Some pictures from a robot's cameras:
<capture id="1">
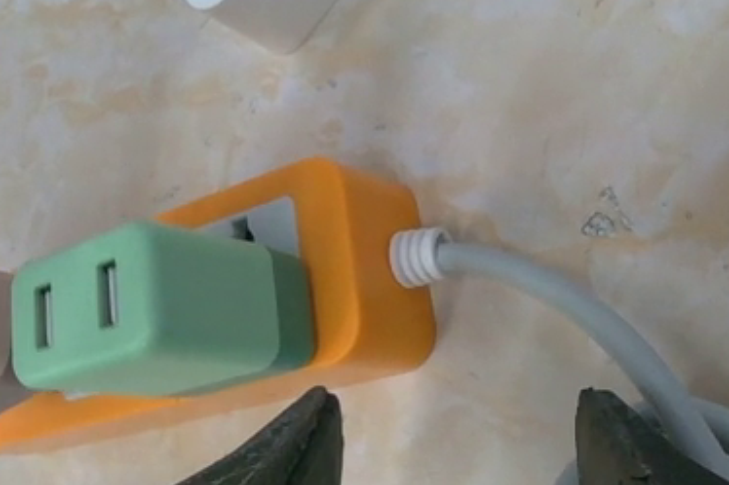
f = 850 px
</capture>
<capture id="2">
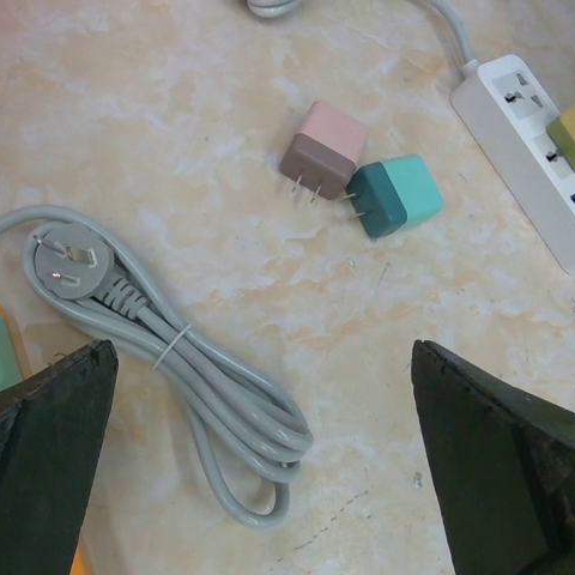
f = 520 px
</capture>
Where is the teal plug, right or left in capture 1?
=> Left
